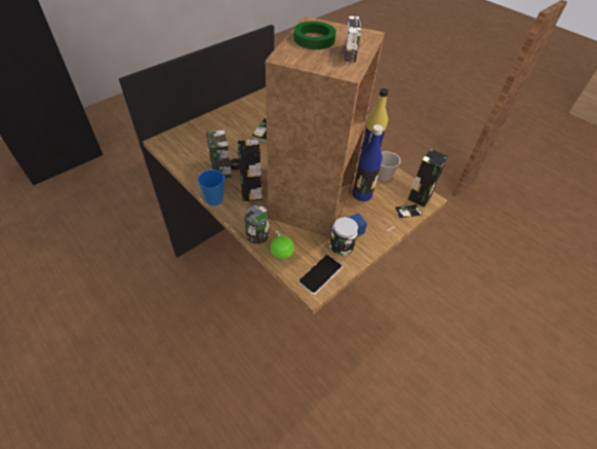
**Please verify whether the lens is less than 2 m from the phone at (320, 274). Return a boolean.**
true

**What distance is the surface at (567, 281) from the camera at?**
2.29 m

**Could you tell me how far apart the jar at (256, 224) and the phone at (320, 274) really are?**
0.25 m

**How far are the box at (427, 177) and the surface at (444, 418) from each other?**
1.11 m

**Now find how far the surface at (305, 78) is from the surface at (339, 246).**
0.54 m

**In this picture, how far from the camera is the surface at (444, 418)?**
1.79 m

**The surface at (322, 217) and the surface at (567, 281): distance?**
1.78 m

